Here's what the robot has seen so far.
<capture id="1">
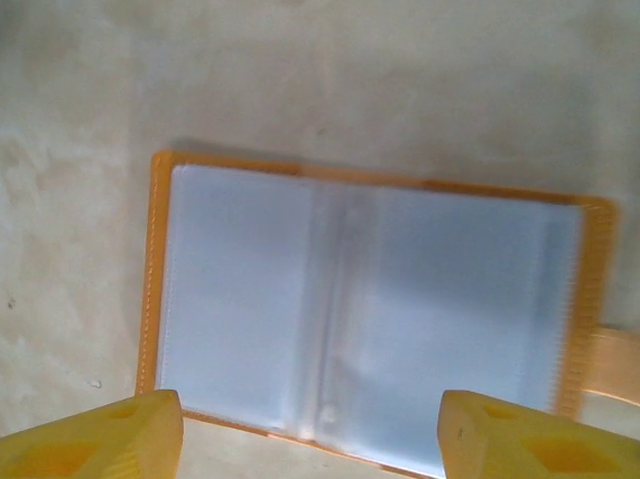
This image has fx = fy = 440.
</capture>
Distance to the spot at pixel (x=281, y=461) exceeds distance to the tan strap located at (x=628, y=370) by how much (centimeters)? 3.5
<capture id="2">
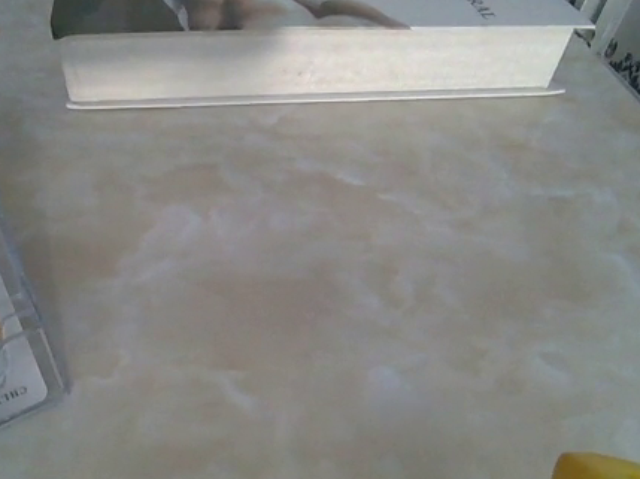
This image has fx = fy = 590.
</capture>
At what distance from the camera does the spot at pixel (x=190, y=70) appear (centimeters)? 27.7
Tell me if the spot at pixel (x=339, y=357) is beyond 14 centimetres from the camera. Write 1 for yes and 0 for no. 1
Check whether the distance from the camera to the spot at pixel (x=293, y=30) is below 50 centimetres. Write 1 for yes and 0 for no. 1
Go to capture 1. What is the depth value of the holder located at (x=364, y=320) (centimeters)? 15.2
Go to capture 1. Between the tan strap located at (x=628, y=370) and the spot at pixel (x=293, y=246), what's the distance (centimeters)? 11.3
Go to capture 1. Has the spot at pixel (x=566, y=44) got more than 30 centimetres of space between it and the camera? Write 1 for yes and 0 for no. 0
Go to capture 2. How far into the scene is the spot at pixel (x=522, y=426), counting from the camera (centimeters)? 19.0
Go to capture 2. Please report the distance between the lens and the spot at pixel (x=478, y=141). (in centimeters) 30.4
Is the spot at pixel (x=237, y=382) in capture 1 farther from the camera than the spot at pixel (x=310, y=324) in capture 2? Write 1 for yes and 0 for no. 0
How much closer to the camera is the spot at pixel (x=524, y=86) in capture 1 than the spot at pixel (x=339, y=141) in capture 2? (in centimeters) 14.5
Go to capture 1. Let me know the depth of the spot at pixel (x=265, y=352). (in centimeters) 16.1
